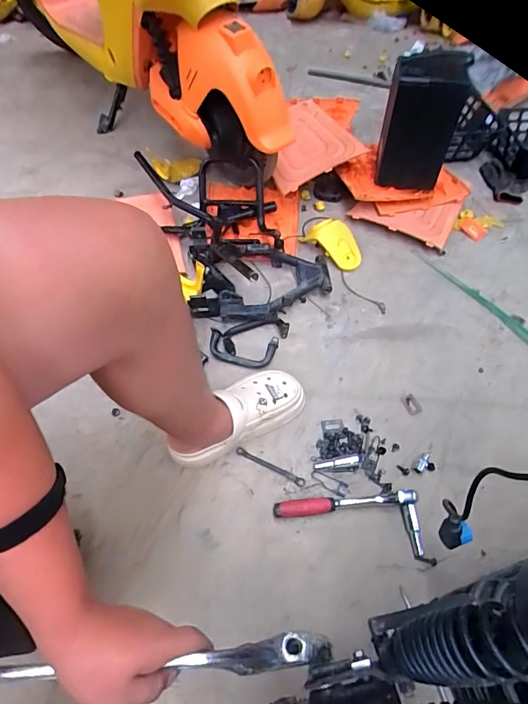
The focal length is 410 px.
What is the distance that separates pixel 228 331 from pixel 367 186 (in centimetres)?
61.3

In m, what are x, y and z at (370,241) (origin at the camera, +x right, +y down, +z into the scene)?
(0.288, -0.302, 1.119)

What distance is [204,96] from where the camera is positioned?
0.999 metres

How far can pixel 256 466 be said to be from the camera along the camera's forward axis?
760 mm

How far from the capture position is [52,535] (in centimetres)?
31.6

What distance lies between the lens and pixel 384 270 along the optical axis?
106.7cm

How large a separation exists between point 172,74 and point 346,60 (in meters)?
1.538

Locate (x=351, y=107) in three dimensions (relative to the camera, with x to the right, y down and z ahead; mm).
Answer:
(287, -798, 1344)

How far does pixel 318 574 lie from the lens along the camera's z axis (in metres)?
0.660

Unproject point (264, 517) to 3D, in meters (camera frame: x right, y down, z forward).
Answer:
(0.001, 0.287, 0.712)

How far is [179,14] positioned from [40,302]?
0.861 m

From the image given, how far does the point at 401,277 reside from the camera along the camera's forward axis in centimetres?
106.2

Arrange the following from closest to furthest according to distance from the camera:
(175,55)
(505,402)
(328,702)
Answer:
(328,702), (505,402), (175,55)

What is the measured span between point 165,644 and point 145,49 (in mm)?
1194

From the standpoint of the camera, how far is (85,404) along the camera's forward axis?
32.98 inches

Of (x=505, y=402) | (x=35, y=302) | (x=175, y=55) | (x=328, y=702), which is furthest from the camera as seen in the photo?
(x=175, y=55)

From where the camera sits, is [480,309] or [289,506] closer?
[289,506]

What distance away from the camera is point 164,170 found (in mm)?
1217

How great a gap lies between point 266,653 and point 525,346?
2.754 ft

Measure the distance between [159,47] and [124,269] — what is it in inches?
36.88

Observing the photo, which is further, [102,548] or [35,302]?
[102,548]

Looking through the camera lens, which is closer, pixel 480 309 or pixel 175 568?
pixel 175 568

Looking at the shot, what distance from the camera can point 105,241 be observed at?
32.9 centimetres
